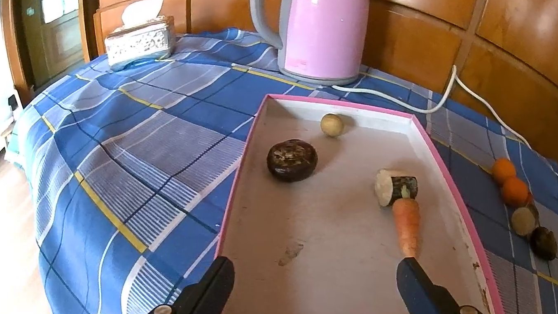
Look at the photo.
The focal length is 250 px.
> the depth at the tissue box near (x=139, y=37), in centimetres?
Roughly 39.8 centimetres from the viewpoint.
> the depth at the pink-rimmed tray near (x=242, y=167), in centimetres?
Roughly 19.6 centimetres from the viewpoint.
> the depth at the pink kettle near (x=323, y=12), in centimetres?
Roughly 30.5 centimetres from the viewpoint.
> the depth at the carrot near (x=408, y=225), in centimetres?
Roughly 18.2 centimetres from the viewpoint.
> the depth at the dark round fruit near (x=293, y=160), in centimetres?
Roughly 21.3 centimetres from the viewpoint.
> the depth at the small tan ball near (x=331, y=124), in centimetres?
Roughly 26.9 centimetres from the viewpoint.
